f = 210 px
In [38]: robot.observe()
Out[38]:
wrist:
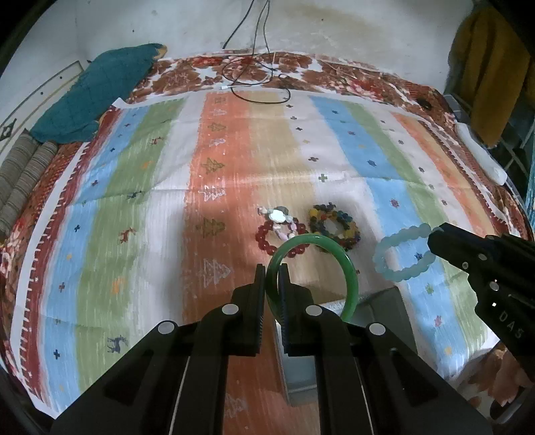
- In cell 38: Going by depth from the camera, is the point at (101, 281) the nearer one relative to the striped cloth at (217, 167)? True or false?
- true
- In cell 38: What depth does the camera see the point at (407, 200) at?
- Approximately 360 mm.
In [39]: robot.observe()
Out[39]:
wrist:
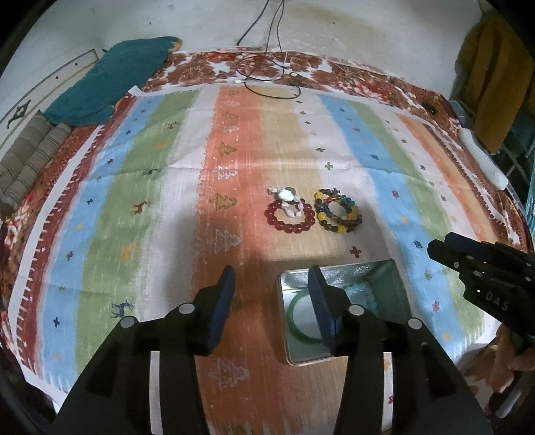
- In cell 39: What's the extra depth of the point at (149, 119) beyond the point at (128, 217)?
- Around 159 mm deeper.
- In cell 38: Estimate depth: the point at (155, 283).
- Looks like 227 mm.
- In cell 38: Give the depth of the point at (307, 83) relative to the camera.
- About 642 mm from the camera.
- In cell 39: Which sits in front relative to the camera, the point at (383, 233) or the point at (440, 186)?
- The point at (383, 233) is nearer.
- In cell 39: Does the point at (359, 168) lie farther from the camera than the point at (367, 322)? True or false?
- true
